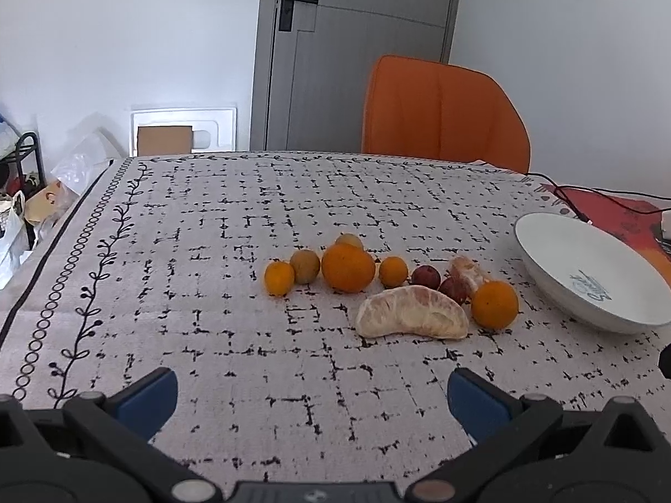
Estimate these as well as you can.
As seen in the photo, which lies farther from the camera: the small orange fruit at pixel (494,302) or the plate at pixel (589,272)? The plate.
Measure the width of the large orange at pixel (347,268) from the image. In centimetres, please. 4.3 centimetres.
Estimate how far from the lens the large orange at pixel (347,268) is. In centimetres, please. 31.2 centimetres.
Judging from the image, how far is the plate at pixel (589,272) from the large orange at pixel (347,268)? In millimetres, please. 301 millimetres.
